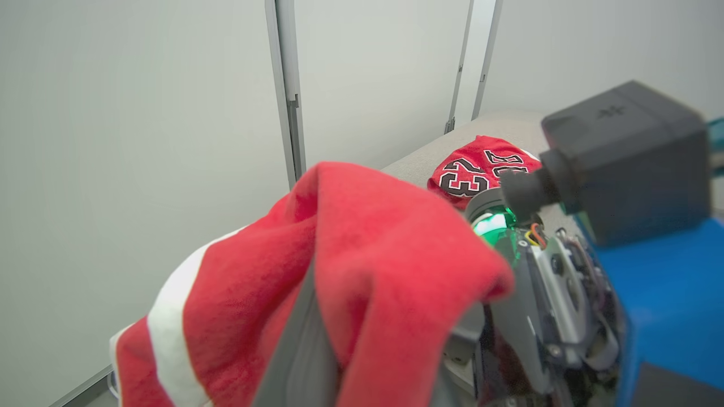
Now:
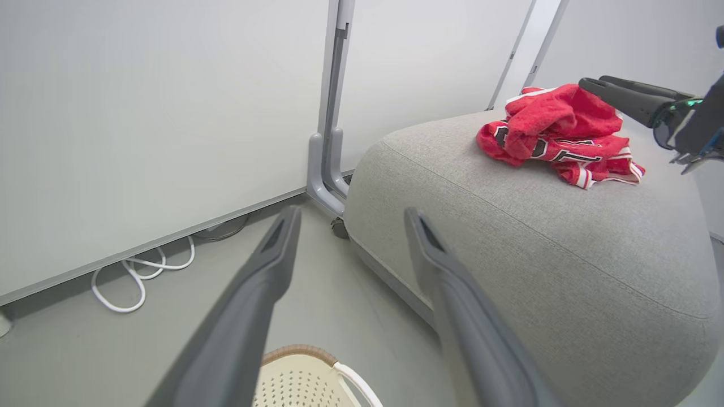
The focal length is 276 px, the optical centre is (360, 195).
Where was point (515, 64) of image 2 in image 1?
[465, 75]
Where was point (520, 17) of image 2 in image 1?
[459, 33]
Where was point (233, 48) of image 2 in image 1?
[196, 147]
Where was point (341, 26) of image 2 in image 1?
[291, 97]
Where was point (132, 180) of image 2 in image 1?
[126, 284]
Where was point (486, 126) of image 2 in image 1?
[430, 179]
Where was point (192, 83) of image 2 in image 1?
[164, 188]
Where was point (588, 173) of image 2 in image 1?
hidden
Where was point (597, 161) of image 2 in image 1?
hidden
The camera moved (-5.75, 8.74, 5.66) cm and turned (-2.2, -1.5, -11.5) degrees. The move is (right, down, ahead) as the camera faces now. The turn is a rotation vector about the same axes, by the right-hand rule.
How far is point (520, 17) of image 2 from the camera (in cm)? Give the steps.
Same point in image 1: (459, 33)
Lens distortion: too large to triangulate
Depth ≈ 118.5 cm
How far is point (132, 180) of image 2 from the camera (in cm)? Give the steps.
Same point in image 1: (126, 284)
Lens distortion: too large to triangulate
Depth ≈ 47.7 cm
